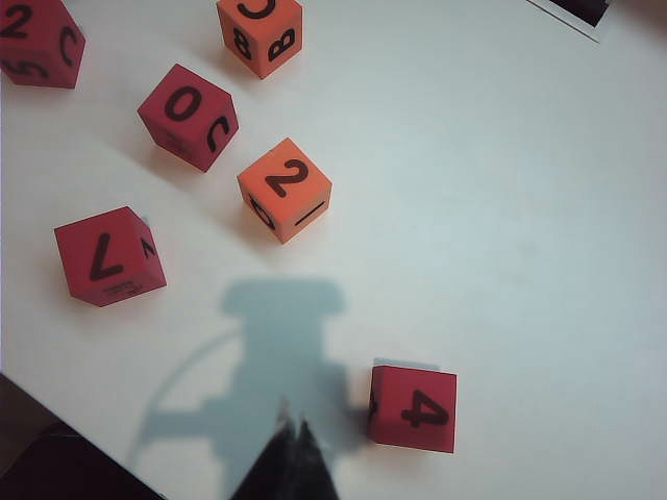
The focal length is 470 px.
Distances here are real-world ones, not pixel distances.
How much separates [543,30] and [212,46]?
1.060 ft

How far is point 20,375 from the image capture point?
1.131 ft

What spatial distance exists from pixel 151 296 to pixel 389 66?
0.294 meters

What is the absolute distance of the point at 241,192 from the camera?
0.377 meters

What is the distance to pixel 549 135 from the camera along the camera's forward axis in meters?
0.440

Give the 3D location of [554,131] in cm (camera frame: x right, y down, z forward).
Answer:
(20.0, -10.8, 44.2)

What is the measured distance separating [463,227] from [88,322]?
0.309m

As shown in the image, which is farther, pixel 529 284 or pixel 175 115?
pixel 529 284

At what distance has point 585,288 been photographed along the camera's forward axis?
40.1 cm

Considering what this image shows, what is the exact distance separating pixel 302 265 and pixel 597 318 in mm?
248

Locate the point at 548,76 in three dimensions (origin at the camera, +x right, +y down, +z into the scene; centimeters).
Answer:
(20.1, -16.5, 45.9)

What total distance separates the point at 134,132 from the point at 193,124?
80 mm

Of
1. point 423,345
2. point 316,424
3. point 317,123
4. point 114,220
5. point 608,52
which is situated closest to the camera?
point 114,220

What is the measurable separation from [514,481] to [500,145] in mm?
279

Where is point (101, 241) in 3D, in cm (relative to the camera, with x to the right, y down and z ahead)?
(-16.3, -0.5, 32.6)

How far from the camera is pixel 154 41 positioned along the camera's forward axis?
1.416 ft

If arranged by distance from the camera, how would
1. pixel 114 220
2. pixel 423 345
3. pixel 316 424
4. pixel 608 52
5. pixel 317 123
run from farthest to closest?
1. pixel 608 52
2. pixel 317 123
3. pixel 423 345
4. pixel 316 424
5. pixel 114 220

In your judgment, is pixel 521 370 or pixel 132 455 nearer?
pixel 132 455

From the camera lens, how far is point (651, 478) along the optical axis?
36.3cm

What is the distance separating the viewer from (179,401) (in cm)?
34.9

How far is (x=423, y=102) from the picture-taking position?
1.439 feet

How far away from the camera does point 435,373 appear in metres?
0.322

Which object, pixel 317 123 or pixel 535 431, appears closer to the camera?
pixel 535 431
